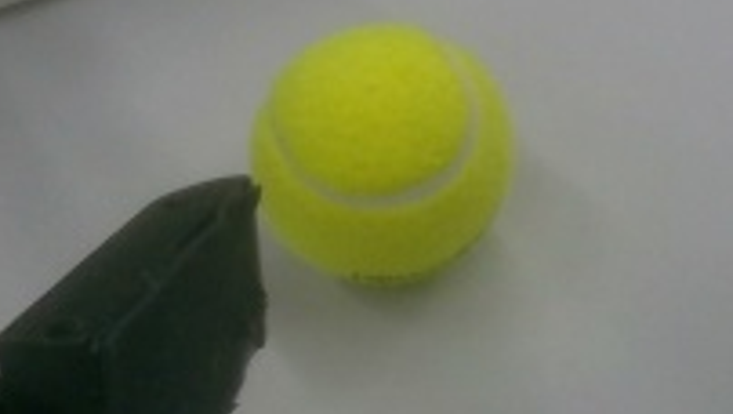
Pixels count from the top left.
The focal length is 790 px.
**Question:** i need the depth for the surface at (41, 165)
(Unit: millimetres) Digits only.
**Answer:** 266

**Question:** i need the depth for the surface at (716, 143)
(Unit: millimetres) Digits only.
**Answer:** 253

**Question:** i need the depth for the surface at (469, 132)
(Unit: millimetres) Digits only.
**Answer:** 183

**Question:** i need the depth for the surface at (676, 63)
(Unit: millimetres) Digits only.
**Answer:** 282

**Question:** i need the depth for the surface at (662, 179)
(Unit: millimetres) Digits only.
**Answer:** 244

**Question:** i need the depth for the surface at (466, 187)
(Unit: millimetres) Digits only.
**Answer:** 185

